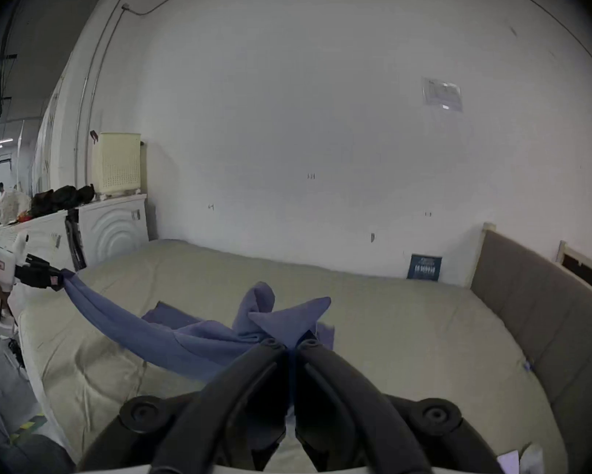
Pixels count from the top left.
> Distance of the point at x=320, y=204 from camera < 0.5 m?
nope
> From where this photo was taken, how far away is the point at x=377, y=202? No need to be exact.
0.96 m
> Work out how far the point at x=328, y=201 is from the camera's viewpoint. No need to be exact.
1.03 m
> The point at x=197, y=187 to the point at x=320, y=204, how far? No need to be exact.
0.81 m
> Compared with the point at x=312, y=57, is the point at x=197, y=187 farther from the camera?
yep
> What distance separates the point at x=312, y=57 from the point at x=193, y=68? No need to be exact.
0.87 m
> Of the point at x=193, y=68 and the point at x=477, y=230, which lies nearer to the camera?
the point at x=477, y=230
